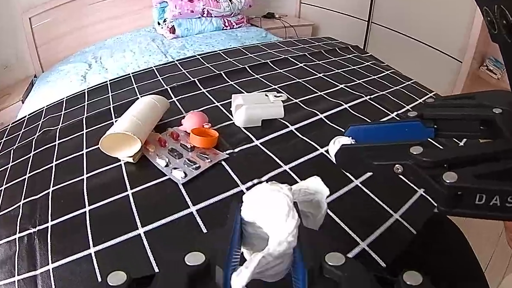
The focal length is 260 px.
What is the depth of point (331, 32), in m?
2.086
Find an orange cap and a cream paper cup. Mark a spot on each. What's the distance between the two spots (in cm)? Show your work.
Orange cap: pixel (202, 137), depth ~ 25.2 cm
Cream paper cup: pixel (123, 141), depth ~ 23.6 cm
Gap across the image ~ 8.3 cm
Depth gap = 25.2 - 23.6 = 1.6 cm
Straight-line distance = sqrt(gap across the image**2 + depth gap**2) = sqrt(8.3**2 + 1.6**2) = 8.5 cm
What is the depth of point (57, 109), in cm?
34.5
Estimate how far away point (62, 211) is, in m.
0.187
